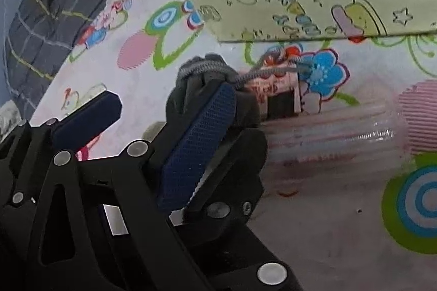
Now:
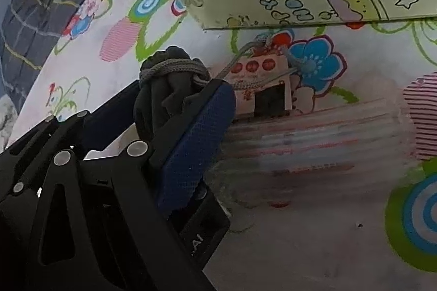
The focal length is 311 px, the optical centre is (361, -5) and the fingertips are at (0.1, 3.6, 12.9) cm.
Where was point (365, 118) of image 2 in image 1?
[365, 117]
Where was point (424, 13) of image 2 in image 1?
[418, 29]
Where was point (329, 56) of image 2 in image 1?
[334, 66]
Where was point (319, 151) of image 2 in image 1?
[325, 143]
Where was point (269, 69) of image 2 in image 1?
[280, 77]
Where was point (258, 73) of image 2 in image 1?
[270, 80]
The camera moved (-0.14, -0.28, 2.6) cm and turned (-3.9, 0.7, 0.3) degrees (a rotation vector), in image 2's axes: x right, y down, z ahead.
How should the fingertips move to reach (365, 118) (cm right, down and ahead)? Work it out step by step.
Same point in image 1: (365, 117)
Lens distortion: small
Without the rotation = (365, 117) rotated by (3.9, -0.7, -0.3) degrees = (362, 93)
Disparity in y = 93 − 118 = -25 px
Pixels from centre = 93 − (-5) = 98 px
Depth = (focal length × move down − pixels from centre × move ahead) / disparity = (311 × (-0.28) − 98 × 2.6) / (-25) = (-87.08 − 254.8) / (-25) = -341.88 / (-25) = 13.7 cm
Right of the camera ≈ 0.2 cm
Down from the camera ≈ 5.8 cm
Offset = (right, down, depth) − fingertips = (0.2, 5.8, 13.7) − (0.1, 3.6, 12.9) = (0.1, 2.2, 0.8) cm
Would the fingertips close on that exact spot? no
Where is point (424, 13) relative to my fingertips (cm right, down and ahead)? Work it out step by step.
Same point in image 1: (418, 29)
Lens distortion: small
Without the rotation = (418, 29) rotated by (3.9, -0.7, -0.3) degrees = (414, 7)
Disparity in x = 414 − 424 = -10 px
Pixels from centre = 414 − 361 = 53 px
Depth = (focal length × move right − pixels from centre × move ahead) / disparity = (311 × (-0.14) − 53 × 2.6) / (-10) = (-43.54 − 137.8) / (-10) = -181.34 / (-10) = 18.1 cm
Right of the camera = (x − centre x) × depth / focal length = (424 − 361) × 18.1 / 311 = 3.7 cm
Down from the camera = (y − centre y) × depth / focal length = (13 − (-5)) × 18.1 / 311 = 1.0 cm
Offset = (right, down, depth) − fingertips = (3.7, 1.0, 18.1) − (0.1, 3.6, 12.9) = (3.6, -2.6, 5.2) cm
Would the fingertips close on that exact spot? no
